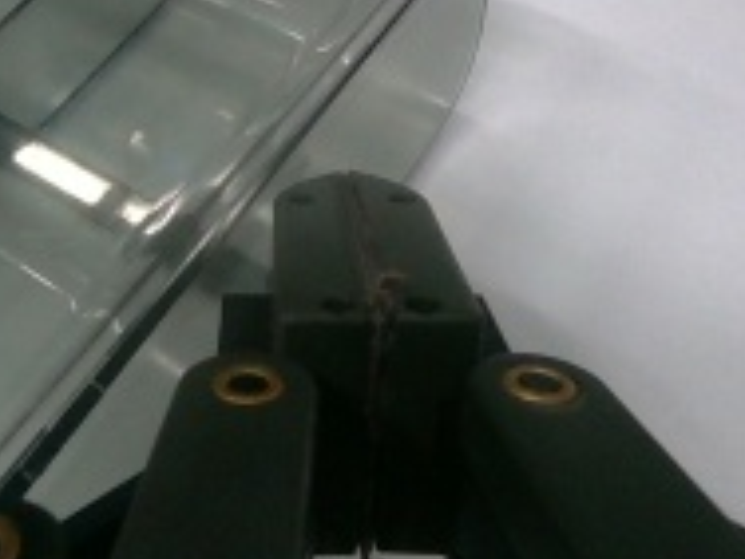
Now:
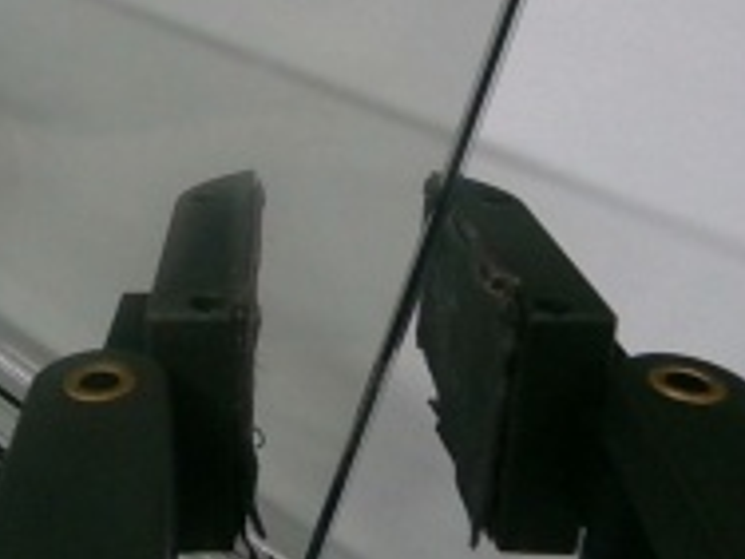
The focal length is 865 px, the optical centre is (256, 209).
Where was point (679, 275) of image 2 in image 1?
out of view
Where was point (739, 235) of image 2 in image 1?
out of view
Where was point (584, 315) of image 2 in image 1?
on the gripper
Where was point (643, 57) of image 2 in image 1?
out of view
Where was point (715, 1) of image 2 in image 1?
out of view
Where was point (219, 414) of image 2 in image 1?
on the gripper
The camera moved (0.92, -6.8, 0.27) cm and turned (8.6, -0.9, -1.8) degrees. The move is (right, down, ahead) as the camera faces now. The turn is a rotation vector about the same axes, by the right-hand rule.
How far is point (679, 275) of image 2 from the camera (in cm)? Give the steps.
Match in image 1: out of view, so can't triangulate
Depth by eye ≈ 19.5 cm
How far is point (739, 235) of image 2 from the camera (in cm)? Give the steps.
Match in image 1: out of view, so can't triangulate
Depth by eye ≈ 20.2 cm
